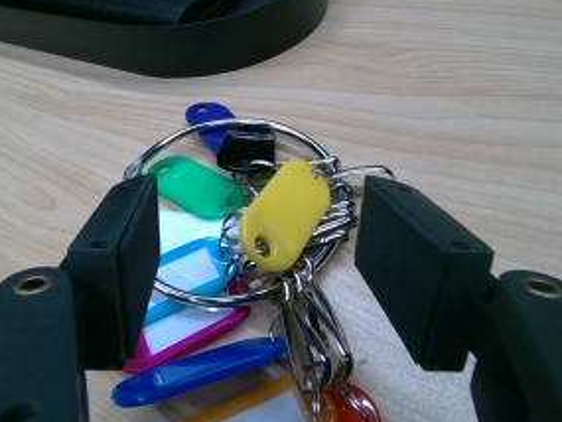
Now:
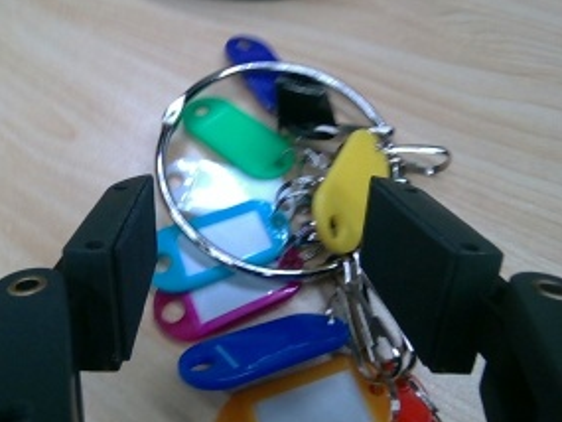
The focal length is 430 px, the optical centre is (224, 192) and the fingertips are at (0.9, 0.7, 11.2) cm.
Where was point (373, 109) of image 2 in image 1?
[320, 144]
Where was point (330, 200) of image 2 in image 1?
[256, 221]
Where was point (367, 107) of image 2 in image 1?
[315, 144]
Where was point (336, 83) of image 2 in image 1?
[286, 129]
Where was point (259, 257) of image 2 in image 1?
[207, 287]
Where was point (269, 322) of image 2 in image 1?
[216, 348]
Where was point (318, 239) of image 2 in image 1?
[255, 262]
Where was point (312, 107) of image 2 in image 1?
[256, 149]
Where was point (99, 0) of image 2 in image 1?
[85, 96]
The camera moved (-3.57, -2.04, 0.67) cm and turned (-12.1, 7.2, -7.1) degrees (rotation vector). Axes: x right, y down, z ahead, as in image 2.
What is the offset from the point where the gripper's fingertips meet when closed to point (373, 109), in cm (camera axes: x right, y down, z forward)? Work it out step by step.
Same point in image 1: (320, 144)
Lens distortion: small
With the camera's turn undone = (320, 144) rotated by (12.1, -7.2, 7.1) degrees = (278, 60)
Shift in x = 278 - 373 = -95 px
Pixels from centre = 278 - 224 = 54 px
Depth = (focal length * move right - pixels from centre * move ahead) / shift = (430 * (-3.57) - 54 * 0.67) / (-95) = (-1535.1 - 36.18) / (-95) = -1571.28 / (-95) = 16.5 cm
Right of the camera = (x - centre x) * depth / focal length = (373 - 224) * 16.5 / 430 = 5.7 cm
Down from the camera = (y - centre y) * depth / focal length = (109 - 192) * 16.5 / 430 = -3.2 cm
From the fingertips = (right, down, depth) - fingertips = (5.7, -3.2, 16.5) - (0.9, 0.7, 11.2) = (4.8, -3.9, 5.3) cm
Between the fingers? no
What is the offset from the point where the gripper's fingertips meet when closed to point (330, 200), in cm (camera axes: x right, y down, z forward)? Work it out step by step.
Same point in image 1: (256, 221)
Lens distortion: small
With the camera's turn undone = (256, 221) rotated by (12.1, -7.2, 7.1) degrees = (204, 130)
Shift in x = 204 - 330 = -126 px
Pixels from centre = 204 - 224 = -20 px
Depth = (focal length * move right - pixels from centre * move ahead) / shift = (430 * (-3.57) - (-20) * 0.67) / (-126) = (-1535.1 - (-13.4)) / (-126) = -1521.7 / (-126) = 12.1 cm
Right of the camera = (x - centre x) * depth / focal length = (330 - 224) * 12.1 / 430 = 3.0 cm
Down from the camera = (y - centre y) * depth / focal length = (200 - 192) * 12.1 / 430 = 0.2 cm
From the fingertips = (right, down, depth) - fingertips = (3.0, 0.2, 12.1) - (0.9, 0.7, 11.2) = (2.1, -0.5, 0.9) cm
Between the fingers? maybe
